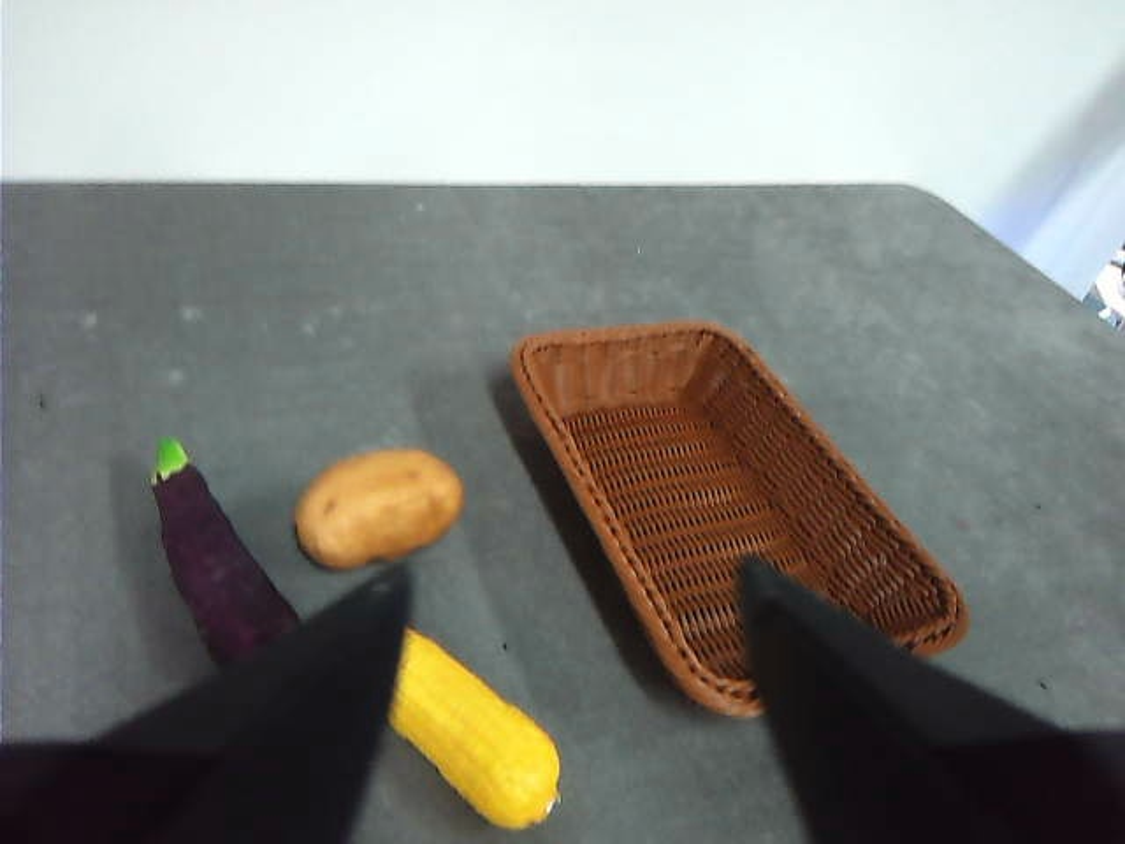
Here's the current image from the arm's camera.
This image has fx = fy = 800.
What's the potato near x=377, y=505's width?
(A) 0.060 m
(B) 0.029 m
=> (A) 0.060 m
